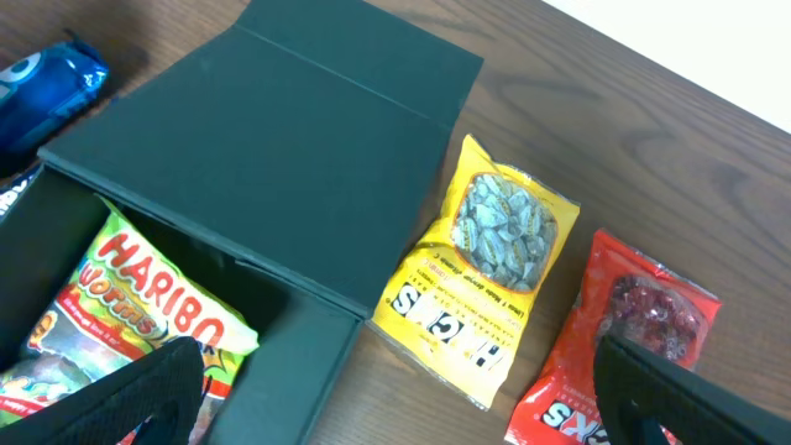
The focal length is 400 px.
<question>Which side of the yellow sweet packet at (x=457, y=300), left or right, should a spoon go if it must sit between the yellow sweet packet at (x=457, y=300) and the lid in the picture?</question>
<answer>Left</answer>
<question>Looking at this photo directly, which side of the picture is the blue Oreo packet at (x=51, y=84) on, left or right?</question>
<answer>Left</answer>
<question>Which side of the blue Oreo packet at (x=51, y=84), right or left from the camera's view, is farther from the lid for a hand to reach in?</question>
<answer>Left</answer>
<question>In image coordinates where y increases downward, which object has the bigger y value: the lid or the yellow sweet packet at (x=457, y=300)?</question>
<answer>The yellow sweet packet</answer>
